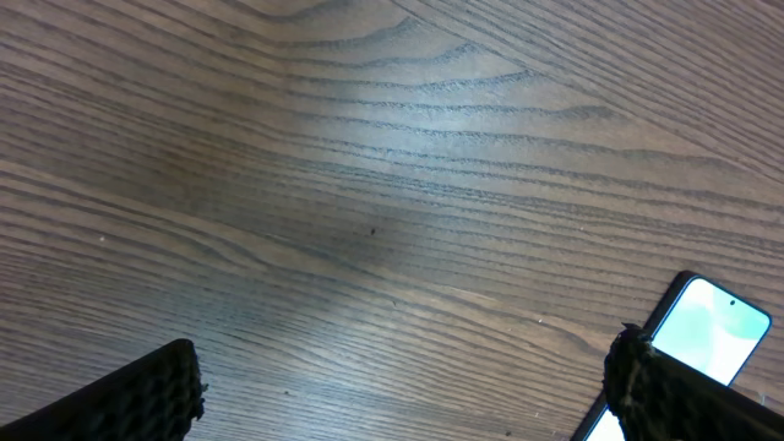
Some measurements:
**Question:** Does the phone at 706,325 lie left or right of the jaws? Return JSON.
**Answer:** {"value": "right"}

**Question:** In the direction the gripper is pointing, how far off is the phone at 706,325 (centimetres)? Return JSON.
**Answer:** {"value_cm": 12.0}

